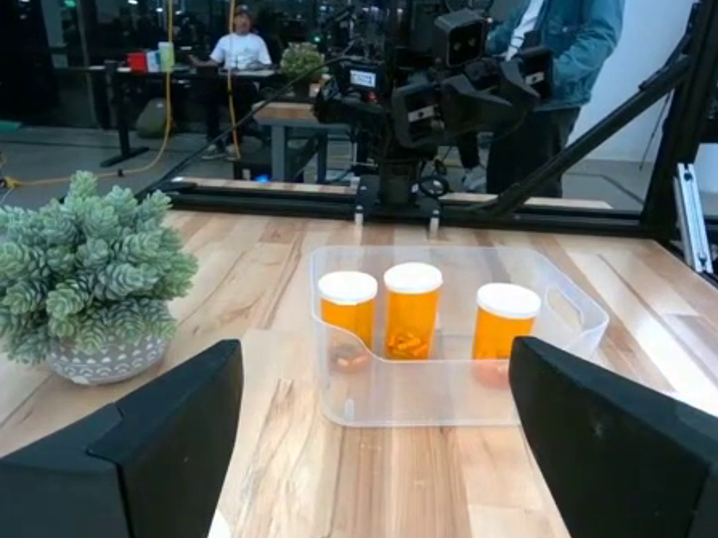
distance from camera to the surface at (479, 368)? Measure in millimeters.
Around 341 millimeters.
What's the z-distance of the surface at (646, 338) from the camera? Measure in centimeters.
Around 50.1 centimeters.
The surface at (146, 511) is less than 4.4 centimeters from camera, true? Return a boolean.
False
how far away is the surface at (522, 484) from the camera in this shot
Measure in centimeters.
Around 32.8 centimeters.
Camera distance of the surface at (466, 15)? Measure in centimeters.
Around 55.6 centimeters.
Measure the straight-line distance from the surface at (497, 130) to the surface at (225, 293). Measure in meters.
Around 0.332 meters.
